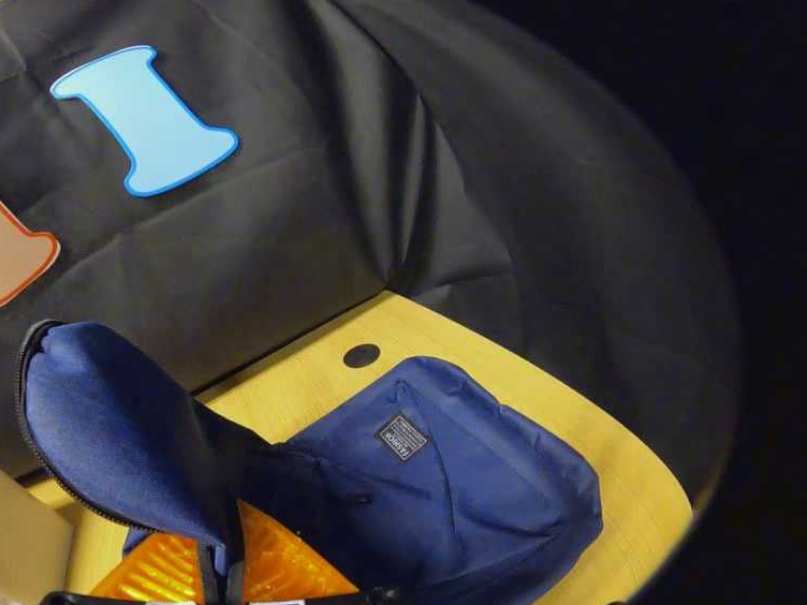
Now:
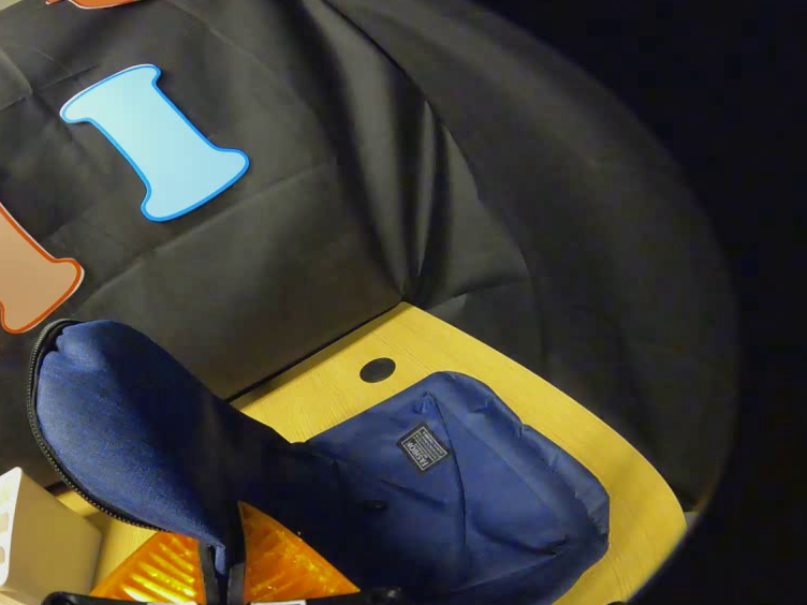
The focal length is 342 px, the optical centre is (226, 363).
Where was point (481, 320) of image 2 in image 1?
[464, 310]
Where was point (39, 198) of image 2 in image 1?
[20, 172]
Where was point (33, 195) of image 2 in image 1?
[15, 169]
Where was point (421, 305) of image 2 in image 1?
[404, 293]
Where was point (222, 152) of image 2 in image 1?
[212, 132]
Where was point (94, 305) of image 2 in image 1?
[69, 282]
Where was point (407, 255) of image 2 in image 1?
[392, 243]
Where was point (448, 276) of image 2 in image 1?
[432, 266]
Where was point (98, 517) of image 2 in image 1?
[72, 511]
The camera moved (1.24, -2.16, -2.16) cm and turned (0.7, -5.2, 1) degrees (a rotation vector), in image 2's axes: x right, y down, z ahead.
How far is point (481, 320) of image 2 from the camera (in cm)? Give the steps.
Match in image 1: (464, 310)
Lens distortion: too large to triangulate
Depth ≈ 46.6 cm
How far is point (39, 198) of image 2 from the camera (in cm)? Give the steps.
Match in image 1: (20, 172)
Lens distortion: too large to triangulate
Depth ≈ 36.9 cm
